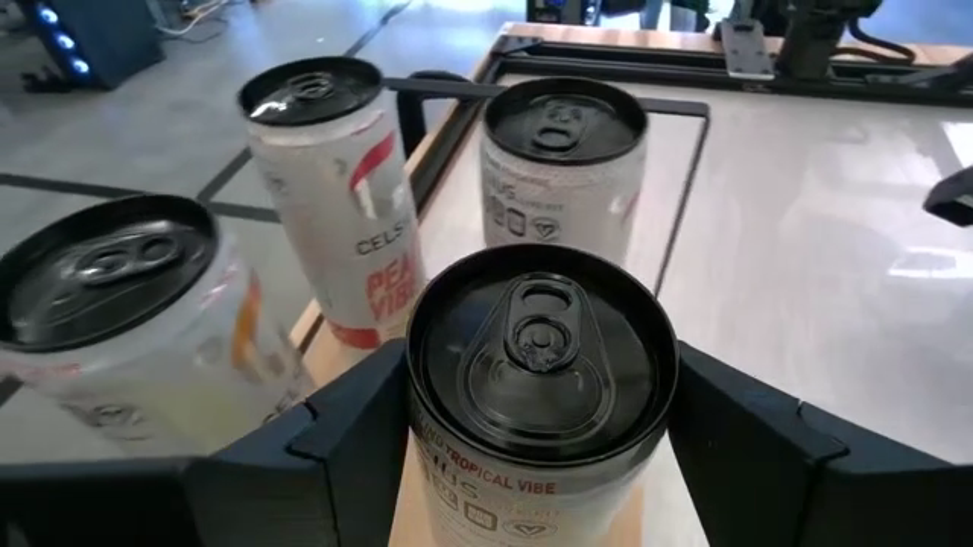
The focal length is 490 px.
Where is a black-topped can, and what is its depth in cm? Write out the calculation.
Position in the image: (535, 398)
Edge pixels: (411, 396), (674, 396)
Size in pixels = 674 - 411 = 263 px
Physical size ≈ 4.7 cm
Depth = focal length × physical size / size in pixels = 490 × 4.7 / 263 = 8.8 cm
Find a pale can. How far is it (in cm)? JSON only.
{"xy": [131, 328], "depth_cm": 10.7}
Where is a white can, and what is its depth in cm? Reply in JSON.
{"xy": [330, 192], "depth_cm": 18.0}
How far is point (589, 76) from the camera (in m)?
0.659
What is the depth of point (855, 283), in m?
0.389
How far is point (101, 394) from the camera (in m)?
0.110
